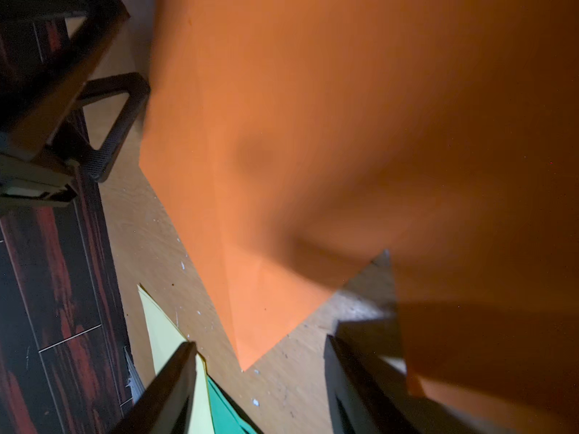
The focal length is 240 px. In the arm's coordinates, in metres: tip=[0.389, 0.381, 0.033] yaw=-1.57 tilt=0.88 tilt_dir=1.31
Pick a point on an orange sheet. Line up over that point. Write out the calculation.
Orange sheet: pixel (350, 128)
Spot straight below the gripper: (297, 324)
Gap right in the picture ≈ 0.018 m
Gap up in the picture ≈ 0.079 m
Picture right, in the arm's axes = (cos(yaw), sin(yaw)) = (cos(-1.57), sin(-1.57)) = (0.001, -1.000)
Picture up, in the arm's axes = (-sin(yaw), cos(yaw)) = (1.000, 0.001)
Move = gap right × picture right + gap up × picture up = 0.018 × (0.001, -1.000) + 0.079 × (1.000, 0.001) = (0.079, -0.018) m
Goal = tip + move = (0.389, 0.381) + (0.079, -0.018) = (0.468, 0.363) m
Length of the move = √(0.079² + (-0.018)²) = 0.081 m
Lined up before moving (within 0.02 m)? 0.081 ≥ 0.02, so no
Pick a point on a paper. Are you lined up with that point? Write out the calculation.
Paper: pixel (167, 338)
Spot straight below the gripper: (297, 324)
Gap right in the picture ≈ -0.194 m
Gap up in the picture ≈ -0.135 m
Picture right, in the arm's axes = (cos(yaw), sin(yaw)) = (cos(-1.57), sin(-1.57)) = (0.001, -1.000)
Picture up, in the arm's axes = (-sin(yaw), cos(yaw)) = (1.000, 0.001)
Move = gap right × picture right + gap up × picture up = -0.194 × (0.001, -1.000) + (-0.135) × (1.000, 0.001) = (-0.135, 0.194) m
Goal = tip + move = (0.389, 0.381) + (-0.135, 0.194) = (0.254, 0.575) m
Length of the move = √((-0.135)² + 0.194²) = 0.236 m
Lined up (within 0.02 m)? 0.236 ≥ 0.02, so no
